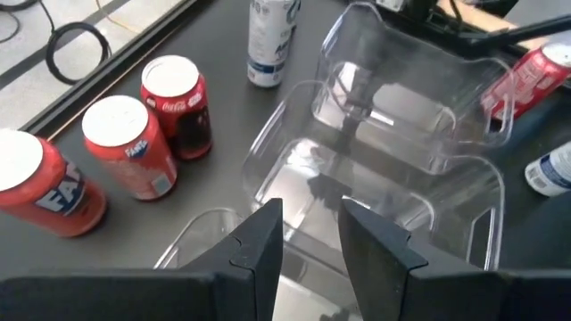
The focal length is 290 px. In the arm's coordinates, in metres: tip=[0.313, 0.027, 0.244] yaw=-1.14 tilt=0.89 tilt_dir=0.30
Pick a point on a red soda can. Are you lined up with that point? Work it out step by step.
Red soda can: at (50, 197)
Going straight down, the gripper lands at: (261, 292)
Offset right in the picture ~ -0.194 m
Offset up in the picture ~ 0.061 m
Picture right, in the arm's axes = (cos(yaw), sin(yaw)) = (cos(-1.14), sin(-1.14)) = (0.418, -0.909)
Picture up, in the arm's axes = (-sin(yaw), cos(yaw)) = (0.909, 0.418)
Move = offset right * picture right + offset up * picture up = -0.194 * (0.418, -0.909) + 0.061 * (0.909, 0.418) = (-0.026, 0.202) m
New position = tip + move = (0.313, 0.027) + (-0.026, 0.202) = (0.287, 0.229) m
Distance to move = sqrt((-0.026)**2 + 0.202**2) = 0.204 m
Lined up (within 0.02 m)? 0.204 >= 0.02, so no
